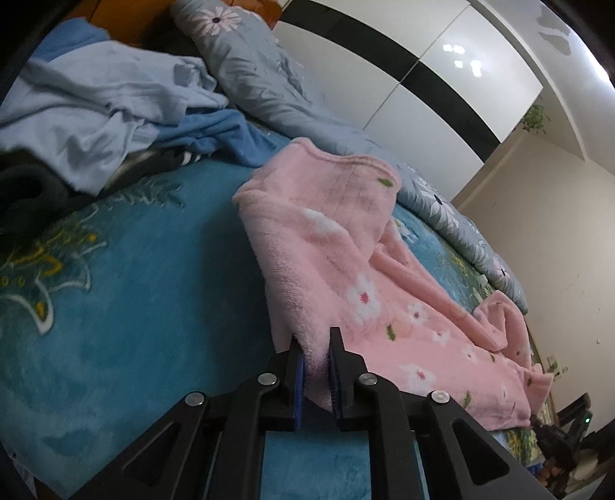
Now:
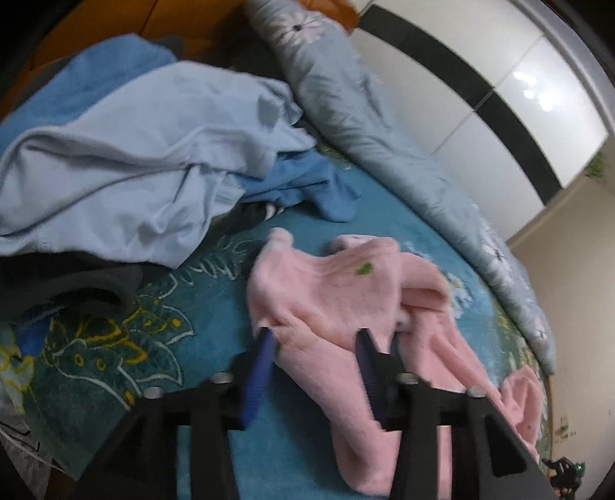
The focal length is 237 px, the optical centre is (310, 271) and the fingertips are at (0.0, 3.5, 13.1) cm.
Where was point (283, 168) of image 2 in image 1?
[197, 118]
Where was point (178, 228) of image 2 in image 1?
[101, 155]
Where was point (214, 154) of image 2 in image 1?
[134, 104]
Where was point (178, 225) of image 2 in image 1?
[100, 152]
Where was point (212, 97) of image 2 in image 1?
[135, 63]
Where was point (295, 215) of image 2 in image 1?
[212, 162]
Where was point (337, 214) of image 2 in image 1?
[253, 160]
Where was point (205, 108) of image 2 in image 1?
[129, 70]
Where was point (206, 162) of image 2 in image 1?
[128, 108]
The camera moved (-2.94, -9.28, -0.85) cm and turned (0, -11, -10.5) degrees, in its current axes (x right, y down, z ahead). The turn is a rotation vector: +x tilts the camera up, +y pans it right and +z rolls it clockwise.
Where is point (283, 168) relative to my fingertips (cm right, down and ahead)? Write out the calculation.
Match in image 1: (197, 118)
Lens distortion: too large to triangulate
Depth ≈ 25.5 cm
Right of the camera ≈ -3.2 cm
Down from the camera ≈ -12.0 cm
Offset = (right, down, depth) - fingertips = (-3.2, -12.0, 25.5) - (0.0, 3.5, 13.1) = (-3.2, -15.5, 12.4) cm
Between the fingers? no
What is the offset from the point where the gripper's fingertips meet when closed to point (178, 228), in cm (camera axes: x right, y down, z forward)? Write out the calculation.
Match in image 1: (101, 155)
Lens distortion: too large to triangulate
Depth ≈ 15.6 cm
Right of the camera ≈ -10.0 cm
Down from the camera ≈ -3.3 cm
Offset = (right, down, depth) - fingertips = (-10.0, -3.3, 15.6) - (0.0, 3.5, 13.1) = (-10.0, -6.8, 2.5) cm
Between the fingers? no
